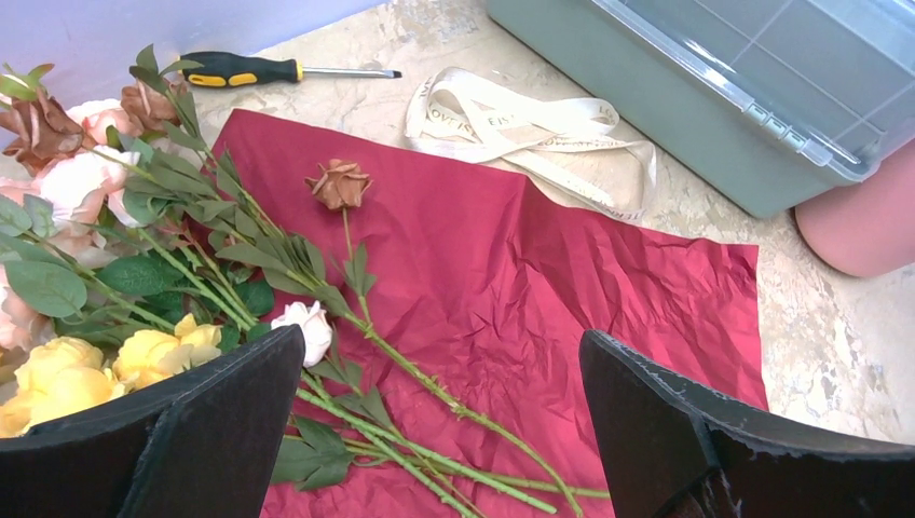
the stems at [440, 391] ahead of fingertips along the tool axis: 8 cm
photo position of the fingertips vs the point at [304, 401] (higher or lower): higher
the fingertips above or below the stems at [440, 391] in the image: above
